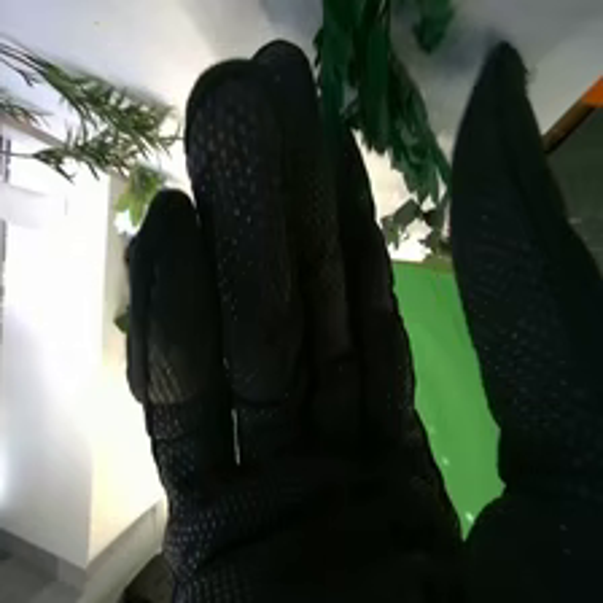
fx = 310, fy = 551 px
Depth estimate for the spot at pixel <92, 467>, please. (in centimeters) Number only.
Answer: 265.8
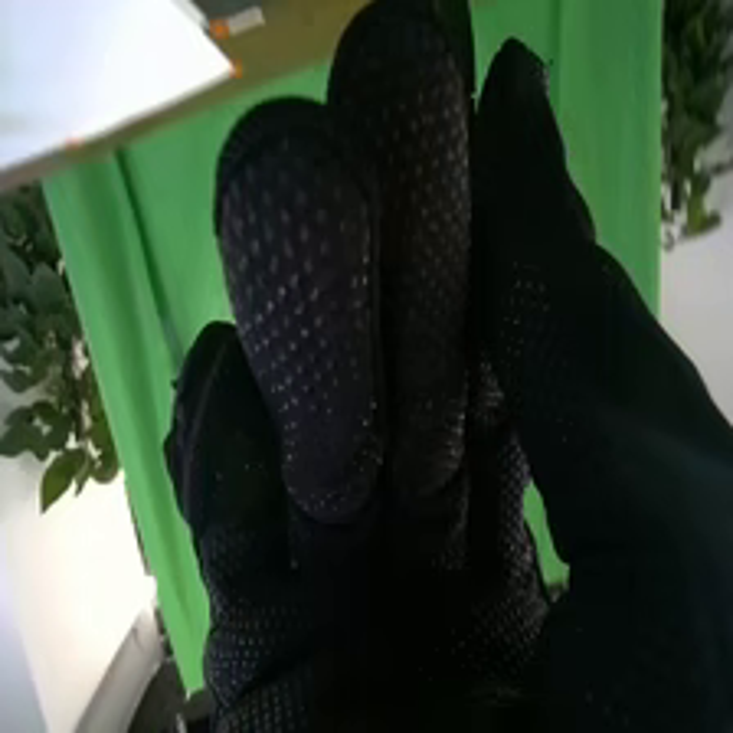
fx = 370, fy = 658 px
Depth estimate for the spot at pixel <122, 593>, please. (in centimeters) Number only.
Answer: 313.8
